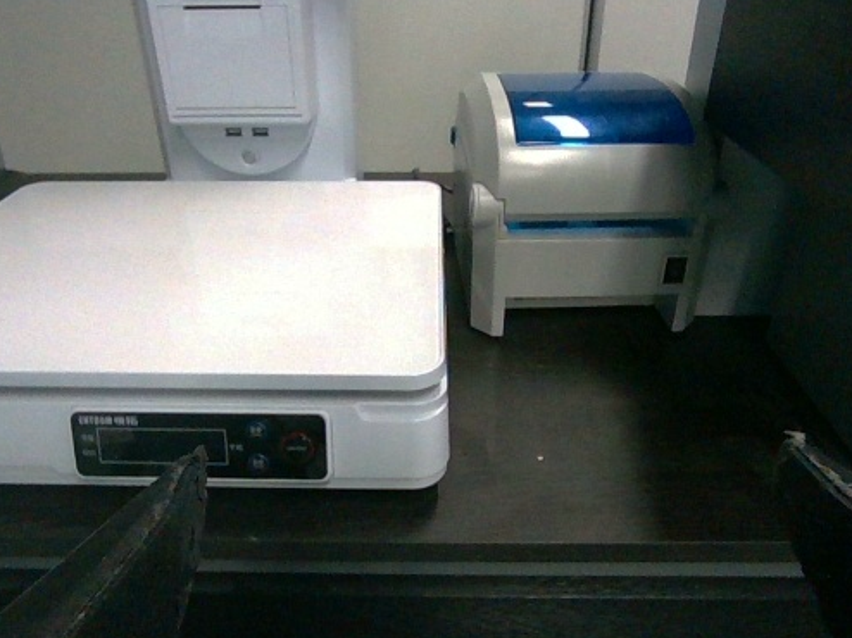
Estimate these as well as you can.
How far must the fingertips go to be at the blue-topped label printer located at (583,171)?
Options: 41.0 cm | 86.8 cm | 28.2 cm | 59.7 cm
41.0 cm
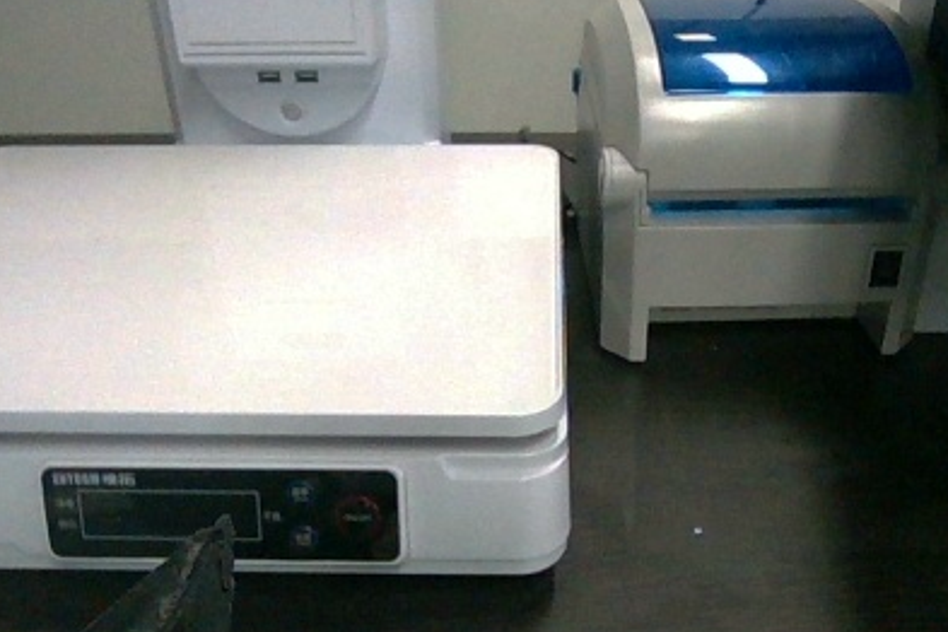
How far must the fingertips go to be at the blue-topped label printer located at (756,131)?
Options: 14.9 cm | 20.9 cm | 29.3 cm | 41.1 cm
41.1 cm
